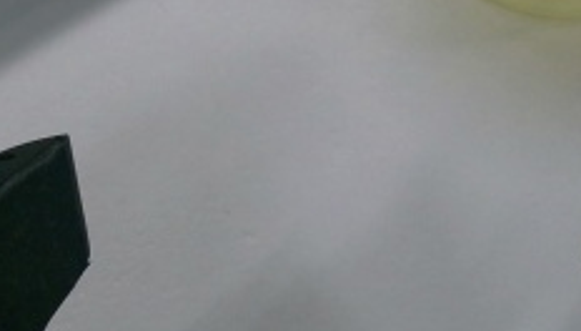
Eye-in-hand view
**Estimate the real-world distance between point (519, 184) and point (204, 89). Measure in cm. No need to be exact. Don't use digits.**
Ten centimetres.

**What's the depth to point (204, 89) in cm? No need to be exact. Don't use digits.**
Eighteen centimetres.

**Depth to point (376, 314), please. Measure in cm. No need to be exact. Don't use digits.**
Fourteen centimetres.

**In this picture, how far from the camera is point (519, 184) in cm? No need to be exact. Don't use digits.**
Sixteen centimetres.

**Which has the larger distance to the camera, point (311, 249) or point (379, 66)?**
Point (379, 66).

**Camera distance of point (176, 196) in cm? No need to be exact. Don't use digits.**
Sixteen centimetres.

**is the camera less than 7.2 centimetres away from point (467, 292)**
No.

